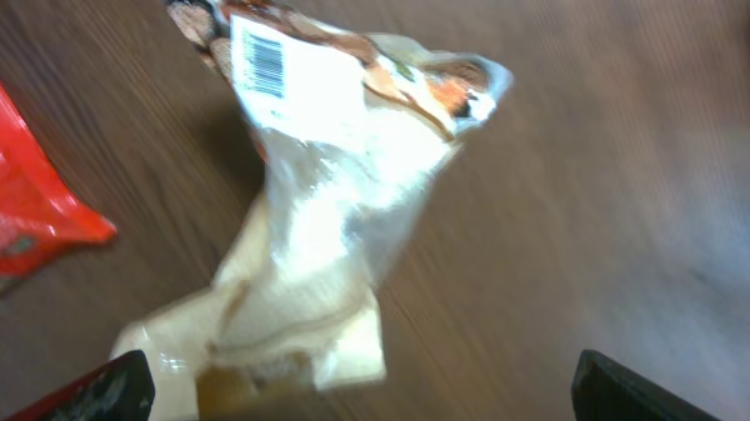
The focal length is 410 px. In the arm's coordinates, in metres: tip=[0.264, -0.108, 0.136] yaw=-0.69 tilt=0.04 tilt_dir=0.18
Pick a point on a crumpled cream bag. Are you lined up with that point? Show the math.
Crumpled cream bag: pixel (308, 214)
Where the gripper would land: (362, 235)
Offset right in the image ≈ -0.020 m
Offset up in the image ≈ 0.013 m
Image right, in the arm's axes = (cos(yaw), sin(yaw)) = (cos(-0.69), sin(-0.69)) = (0.771, -0.637)
Image up, in the arm's axes = (-sin(yaw), cos(yaw)) = (0.637, 0.771)
Move = offset right × image right + offset up × image up = -0.020 × (0.771, -0.637) + 0.013 × (0.637, 0.771) = (-0.007, 0.023) m
Goal = tip + move = (0.264, -0.108) + (-0.007, 0.023) = (0.257, -0.085) m
Distance to move = √((-0.007)² + 0.023²) = 0.024 m
Lined up (within 0.02 m)? 0.024 ≥ 0.02, so no
